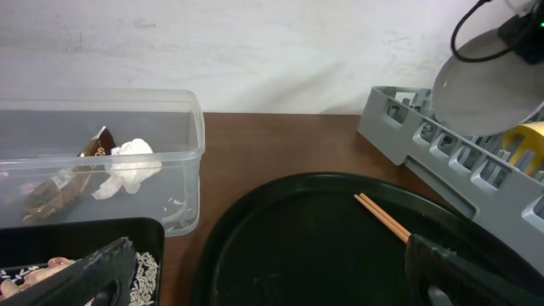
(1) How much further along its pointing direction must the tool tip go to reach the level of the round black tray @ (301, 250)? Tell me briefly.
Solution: Close to 16.4 centimeters.
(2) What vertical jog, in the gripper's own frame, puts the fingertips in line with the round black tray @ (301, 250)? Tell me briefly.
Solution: The gripper should go 16.6 centimeters down.
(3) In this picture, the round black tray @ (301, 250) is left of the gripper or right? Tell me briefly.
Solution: Pretty sure it's right.
